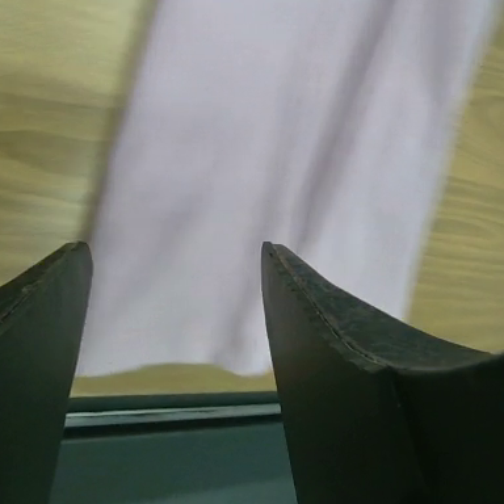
- measured depth of the cloth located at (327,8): 0.23 meters.
